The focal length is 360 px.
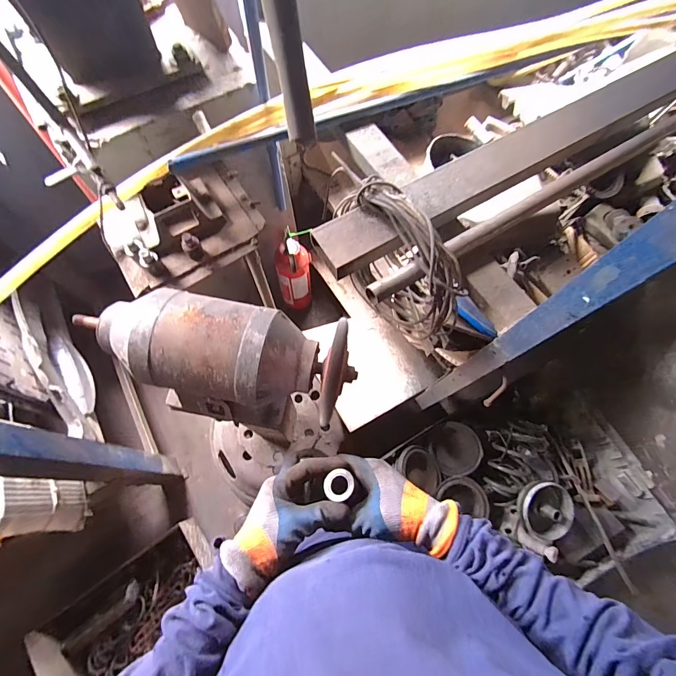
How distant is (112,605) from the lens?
1188mm

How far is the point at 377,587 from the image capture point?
1.041 feet

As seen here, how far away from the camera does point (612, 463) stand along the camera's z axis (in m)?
1.353

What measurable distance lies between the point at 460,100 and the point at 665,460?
1783 mm

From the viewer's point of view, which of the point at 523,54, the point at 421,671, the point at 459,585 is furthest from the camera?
the point at 523,54

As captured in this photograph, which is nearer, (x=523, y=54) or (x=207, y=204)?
(x=207, y=204)

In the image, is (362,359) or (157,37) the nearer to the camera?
(157,37)

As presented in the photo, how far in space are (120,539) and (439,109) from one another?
246.6 cm

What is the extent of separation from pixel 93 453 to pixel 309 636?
0.889m

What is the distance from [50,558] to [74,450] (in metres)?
1.011

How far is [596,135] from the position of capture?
32.09 inches

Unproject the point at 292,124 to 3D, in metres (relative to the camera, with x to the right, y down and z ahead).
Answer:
(-0.059, -0.277, 0.462)

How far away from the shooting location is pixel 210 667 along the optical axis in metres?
0.322

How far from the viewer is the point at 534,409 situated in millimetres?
1468

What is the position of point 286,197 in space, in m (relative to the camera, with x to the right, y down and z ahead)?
(-0.175, -0.483, 1.220)

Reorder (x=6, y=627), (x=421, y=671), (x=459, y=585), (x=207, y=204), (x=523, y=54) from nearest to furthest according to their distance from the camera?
(x=421, y=671)
(x=459, y=585)
(x=207, y=204)
(x=523, y=54)
(x=6, y=627)

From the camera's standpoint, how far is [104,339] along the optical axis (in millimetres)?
436

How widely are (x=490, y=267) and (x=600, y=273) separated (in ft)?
0.933

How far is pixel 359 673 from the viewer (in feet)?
0.829

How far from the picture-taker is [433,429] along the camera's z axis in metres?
1.439

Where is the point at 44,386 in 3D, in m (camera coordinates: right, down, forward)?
(-0.847, 0.139, 1.028)

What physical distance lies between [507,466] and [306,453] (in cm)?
112.2
